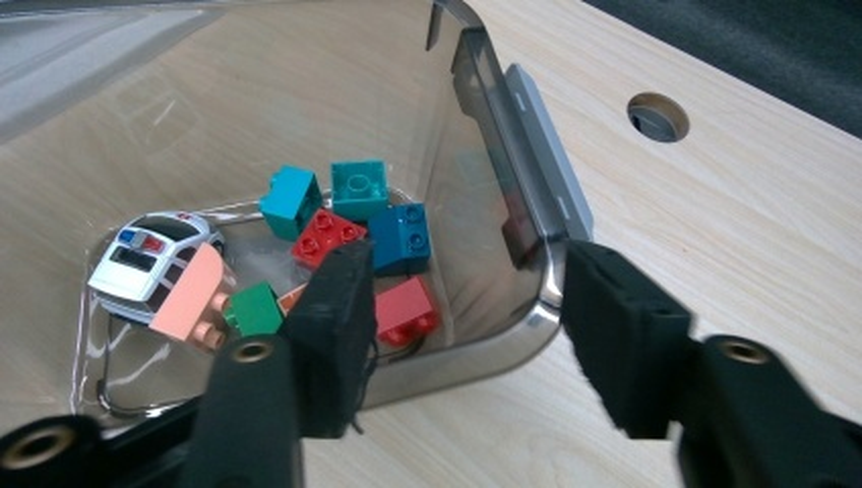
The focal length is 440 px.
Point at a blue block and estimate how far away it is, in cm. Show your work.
Position in the image: (291, 202)
Opposite edges: (270, 226), (310, 172)
Apparent size = √((310 − 270)² + (226 − 172)²) = 67 px
True size ≈ 3.7 cm
Depth = focal length × true size ÷ apparent size = 440 × 3.7 ÷ 67 = 24.3 cm
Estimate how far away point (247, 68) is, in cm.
20.3
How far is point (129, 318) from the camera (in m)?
0.226
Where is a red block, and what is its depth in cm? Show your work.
Position in the image: (330, 230)
Opposite edges: (311, 267), (342, 219)
Apparent size = √((342 − 311)² + (267 − 219)²) = 57 px
True size ≈ 3.2 cm
Depth = focal length × true size ÷ apparent size = 440 × 3.2 ÷ 57 = 24.7 cm
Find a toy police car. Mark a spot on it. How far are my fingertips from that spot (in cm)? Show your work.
Where the fingertips would meet: at (465, 269), depth ≈ 11.2 cm
Toy police car: at (157, 240), depth ≈ 21.5 cm
Ahead = object depth − fingertip depth = 21.5 − 11.2 = 10.3 cm
Right of the fingertips ≈ -14.2 cm
Down from the fingertips ≈ -0.8 cm
Straight-line distance = √(ahead² + right² + down²) = √(10.3² + (-14.2)² + (-0.8)²) = 17.6 cm
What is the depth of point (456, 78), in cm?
18.8
